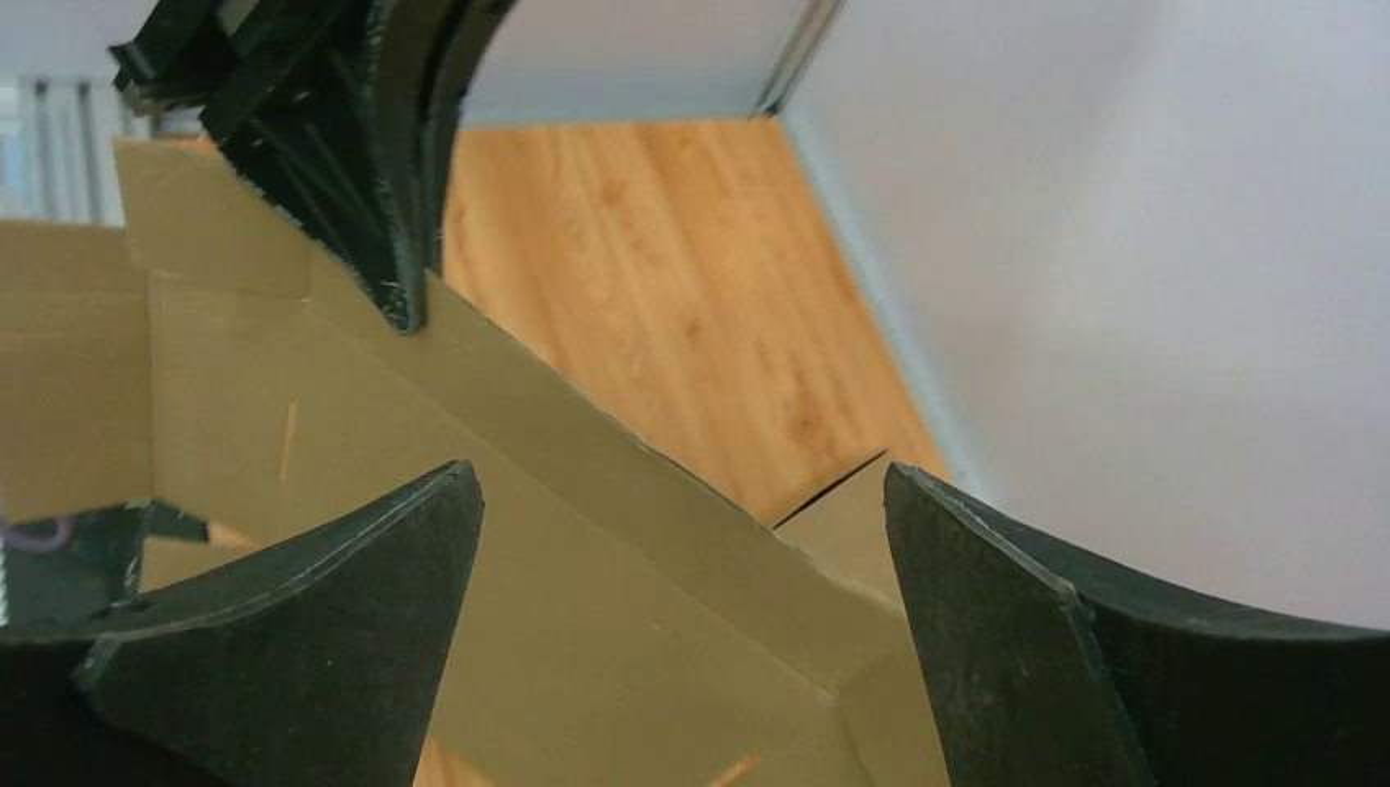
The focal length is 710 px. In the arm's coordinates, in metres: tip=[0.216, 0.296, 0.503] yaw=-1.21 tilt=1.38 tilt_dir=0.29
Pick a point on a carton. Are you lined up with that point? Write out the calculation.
Carton: pixel (682, 640)
Spot straight below the gripper: (527, 619)
Gap right in the picture: about 0.055 m
Gap up in the picture: about -0.011 m
Picture right, in the arm's axes = (cos(yaw), sin(yaw)) = (cos(-1.21), sin(-1.21)) = (0.353, -0.936)
Picture up, in the arm's axes = (-sin(yaw), cos(yaw)) = (0.936, 0.353)
Move = gap right * picture right + gap up * picture up = 0.055 * (0.353, -0.936) + (-0.011) * (0.936, 0.353) = (0.009, -0.055) m
New position = tip + move = (0.216, 0.296) + (0.009, -0.055) = (0.225, 0.241) m
Length of the move = sqrt(0.009^2 + (-0.055)^2) = 0.056 m
Lined up (within 0.02 m)? 0.056 >= 0.02, so no
